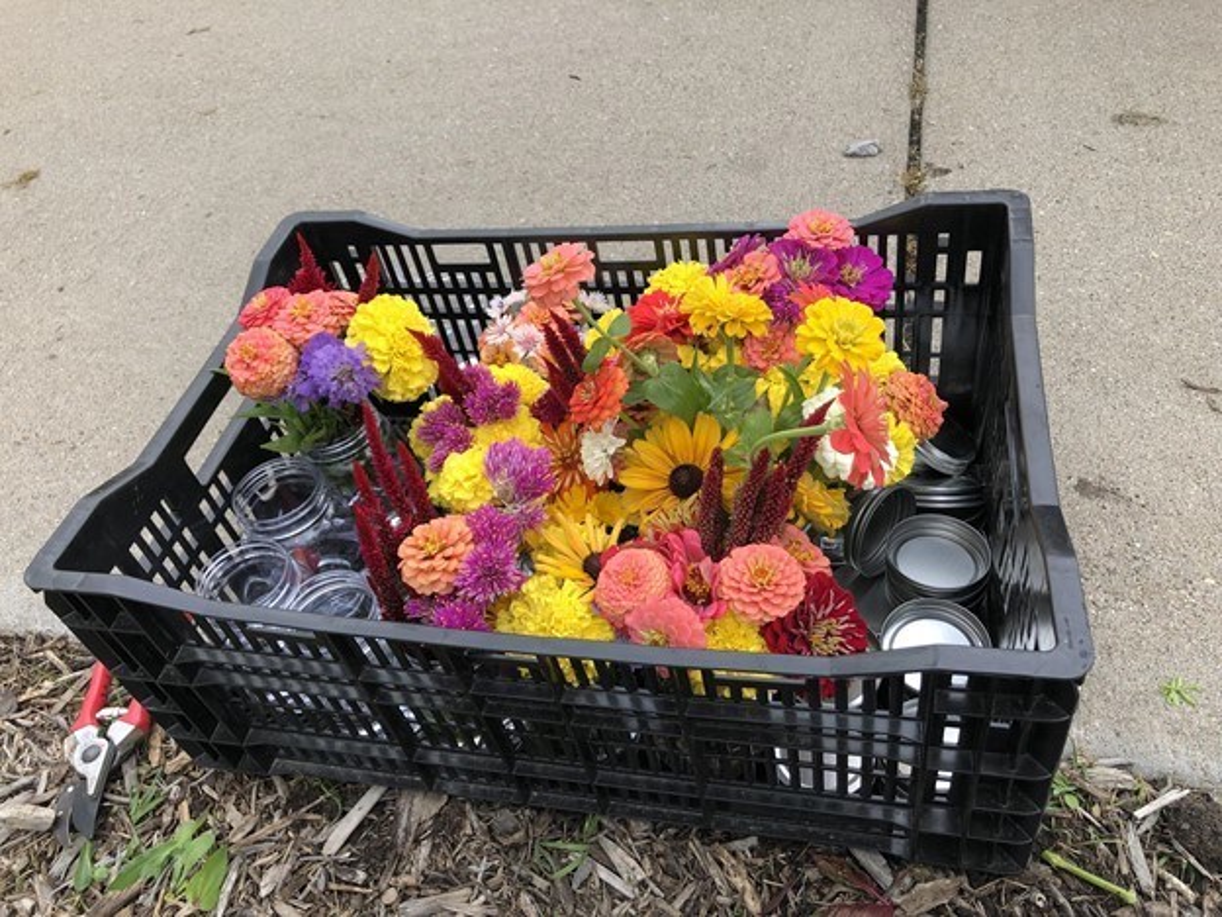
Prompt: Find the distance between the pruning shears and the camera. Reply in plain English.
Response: 38.8 inches, roughly.

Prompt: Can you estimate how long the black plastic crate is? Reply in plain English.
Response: It comes to about 23.7 inches.

